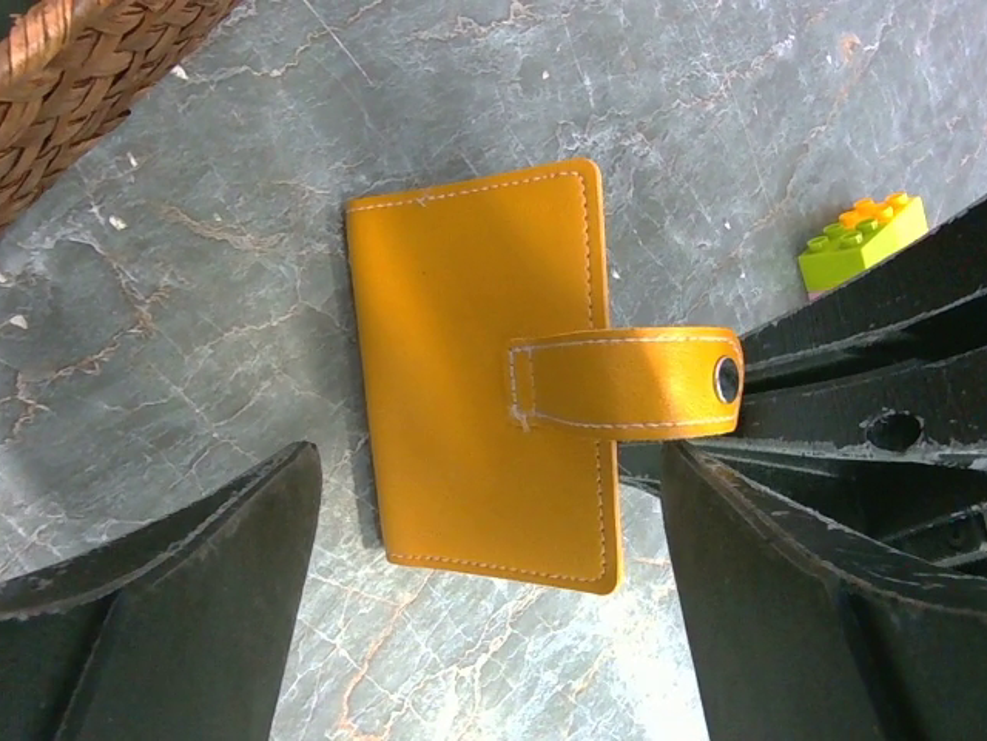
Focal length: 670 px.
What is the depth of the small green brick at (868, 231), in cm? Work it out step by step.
Physical size ≈ 7.0 cm
Edge pixels: (800, 273), (920, 200)
Size in the image = √((920 − 800)² + (273 − 200)²) = 140 px
Distance from the camera = focal length × physical size ÷ size in the image = 670 × 7.0 ÷ 140 = 33.5 cm
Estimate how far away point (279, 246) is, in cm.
18.2
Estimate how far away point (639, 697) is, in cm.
26.7
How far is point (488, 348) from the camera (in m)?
0.168
